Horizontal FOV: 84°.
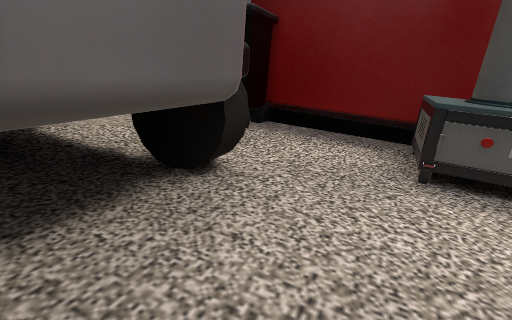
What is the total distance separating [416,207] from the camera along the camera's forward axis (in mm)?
870

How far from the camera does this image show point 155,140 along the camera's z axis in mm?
1008

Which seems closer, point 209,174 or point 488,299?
point 488,299

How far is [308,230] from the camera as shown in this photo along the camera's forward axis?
0.693 metres

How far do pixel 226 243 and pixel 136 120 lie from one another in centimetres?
63.5

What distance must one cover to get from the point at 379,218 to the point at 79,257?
71.3cm

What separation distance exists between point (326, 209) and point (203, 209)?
0.341 metres

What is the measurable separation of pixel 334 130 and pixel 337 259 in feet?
4.380

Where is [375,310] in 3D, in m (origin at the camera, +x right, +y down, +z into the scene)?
(0.198, 0.250, 0.474)

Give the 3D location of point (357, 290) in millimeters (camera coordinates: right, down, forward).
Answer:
(183, 235, 515)

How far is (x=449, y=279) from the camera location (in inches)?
22.24

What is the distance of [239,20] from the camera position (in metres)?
0.754

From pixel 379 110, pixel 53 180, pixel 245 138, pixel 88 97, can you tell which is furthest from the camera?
pixel 379 110

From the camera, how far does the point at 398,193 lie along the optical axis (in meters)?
0.963

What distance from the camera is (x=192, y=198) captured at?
80.0 centimetres

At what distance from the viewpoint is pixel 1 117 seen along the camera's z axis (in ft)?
1.138

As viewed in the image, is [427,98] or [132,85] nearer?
[132,85]

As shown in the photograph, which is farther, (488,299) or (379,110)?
(379,110)

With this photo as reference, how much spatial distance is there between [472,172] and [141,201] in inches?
41.95

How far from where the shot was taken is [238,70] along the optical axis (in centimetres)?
80.4

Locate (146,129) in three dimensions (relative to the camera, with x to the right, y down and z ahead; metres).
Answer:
(-0.388, -0.108, 1.014)

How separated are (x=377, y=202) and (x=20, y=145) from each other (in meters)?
1.309

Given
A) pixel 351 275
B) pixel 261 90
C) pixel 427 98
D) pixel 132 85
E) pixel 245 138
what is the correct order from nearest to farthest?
pixel 132 85 < pixel 351 275 < pixel 427 98 < pixel 245 138 < pixel 261 90
